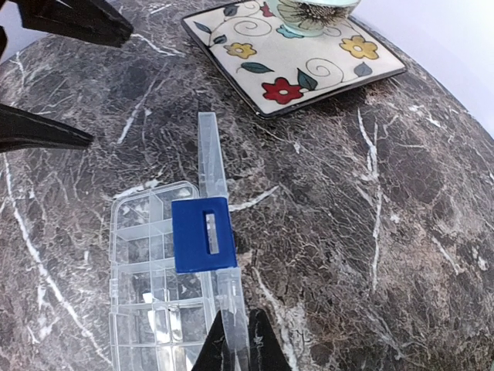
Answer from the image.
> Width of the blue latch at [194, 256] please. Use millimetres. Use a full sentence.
The span of the blue latch at [194, 256] from edge to edge is 20 mm.
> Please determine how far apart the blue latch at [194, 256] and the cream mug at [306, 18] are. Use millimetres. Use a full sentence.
The estimated distance from the cream mug at [306, 18] to the blue latch at [194, 256] is 263 mm.
